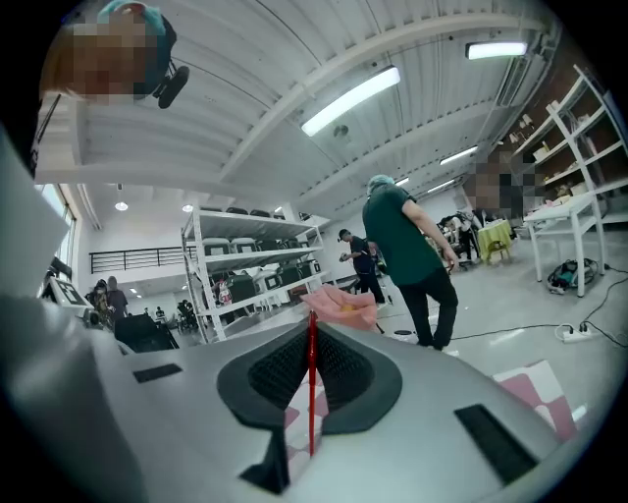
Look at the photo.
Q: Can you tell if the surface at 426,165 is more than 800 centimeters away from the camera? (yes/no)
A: No
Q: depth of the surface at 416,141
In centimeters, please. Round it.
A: Roughly 238 centimeters from the viewpoint.
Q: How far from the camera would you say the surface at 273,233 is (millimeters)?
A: Its depth is about 2259 millimeters.
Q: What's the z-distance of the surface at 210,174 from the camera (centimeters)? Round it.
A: Its depth is about 183 centimeters.
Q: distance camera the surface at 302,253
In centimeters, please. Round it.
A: Around 245 centimeters.
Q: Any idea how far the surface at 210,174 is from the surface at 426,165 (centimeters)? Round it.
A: About 537 centimeters apart.
